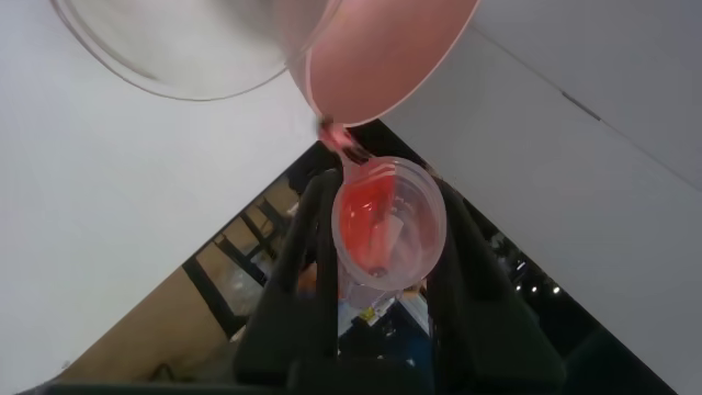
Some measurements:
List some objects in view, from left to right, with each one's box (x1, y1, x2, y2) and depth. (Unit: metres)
- clear glass bowl: [52, 0, 341, 101]; 0.207 m
- pink cup: [290, 0, 478, 126]; 0.277 m

